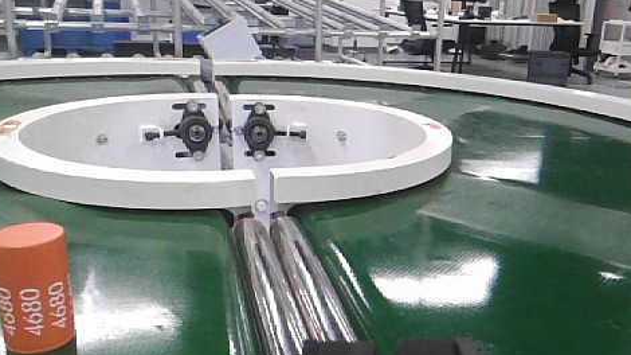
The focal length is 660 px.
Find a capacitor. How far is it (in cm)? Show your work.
Pixel: (31, 289)
Edges: (25, 224), (41, 352)
Apparent size = sqrt((41 - 25)^2 + (352 - 224)^2) = 129 px
Actual size ≈ 8.6 cm
Depth = focal length * actual size / apparent size = 660 * 8.6 / 129 = 44.0 cm
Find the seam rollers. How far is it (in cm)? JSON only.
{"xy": [278, 295], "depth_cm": 54.2}
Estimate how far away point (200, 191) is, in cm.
70.3
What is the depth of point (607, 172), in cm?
96.5
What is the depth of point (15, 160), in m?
0.739
